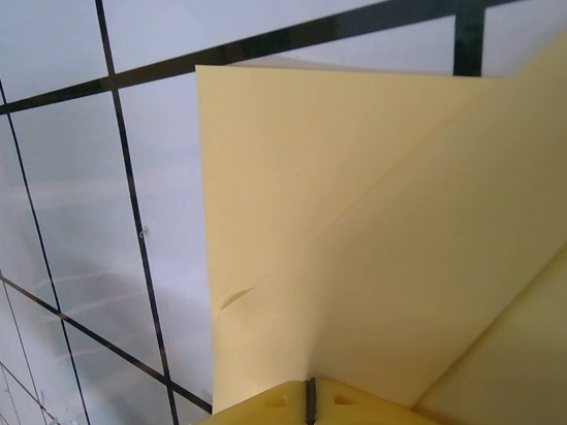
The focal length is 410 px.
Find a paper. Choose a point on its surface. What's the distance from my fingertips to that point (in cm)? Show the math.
Where the fingertips would meet: pixel (312, 402), depth: about 9.3 cm
Paper: pixel (384, 296), depth: about 7.5 cm
Forward = object depth - fingertip depth = 7.5 - 9.3 = -1.8 cm
Right of the fingertips: about 1.3 cm
Down from the fingertips: about -2.6 cm
Straight-line distance = sqrt(forward^2 + right^2 + down^2) = sqrt((-1.8)^2 + 1.3^2 + (-2.6)^2) = 3.4 cm
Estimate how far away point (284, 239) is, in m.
0.088
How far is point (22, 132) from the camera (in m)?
0.174
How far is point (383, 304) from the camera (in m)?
0.076
